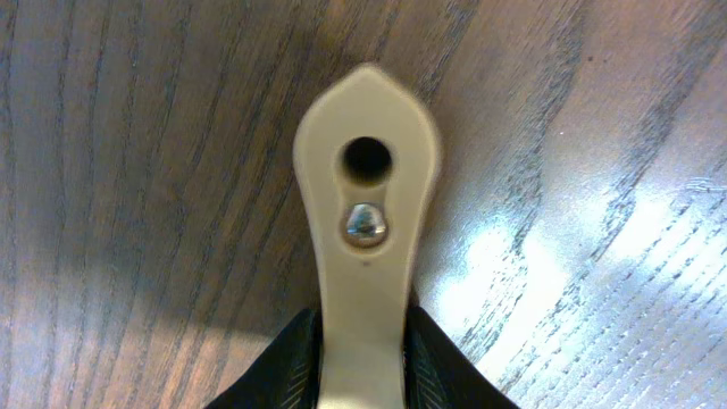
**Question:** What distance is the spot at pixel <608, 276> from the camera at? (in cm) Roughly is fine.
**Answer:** 9 cm.

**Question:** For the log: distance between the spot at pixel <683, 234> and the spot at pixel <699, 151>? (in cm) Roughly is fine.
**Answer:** 2 cm.

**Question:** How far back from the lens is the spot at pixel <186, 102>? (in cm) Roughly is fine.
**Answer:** 8 cm.

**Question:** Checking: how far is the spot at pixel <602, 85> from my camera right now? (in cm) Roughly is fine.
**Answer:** 7 cm.

